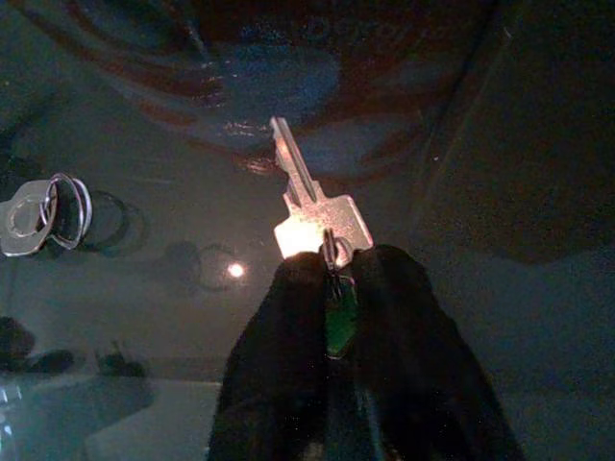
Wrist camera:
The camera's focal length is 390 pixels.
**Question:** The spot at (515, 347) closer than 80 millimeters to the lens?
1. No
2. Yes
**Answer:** 1

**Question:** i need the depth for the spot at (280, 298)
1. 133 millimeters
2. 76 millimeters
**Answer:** 2

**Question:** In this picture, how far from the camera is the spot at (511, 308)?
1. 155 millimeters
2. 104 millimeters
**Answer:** 2

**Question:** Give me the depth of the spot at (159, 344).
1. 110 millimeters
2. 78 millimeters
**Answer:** 1

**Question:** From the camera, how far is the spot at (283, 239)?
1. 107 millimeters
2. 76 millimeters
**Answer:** 1

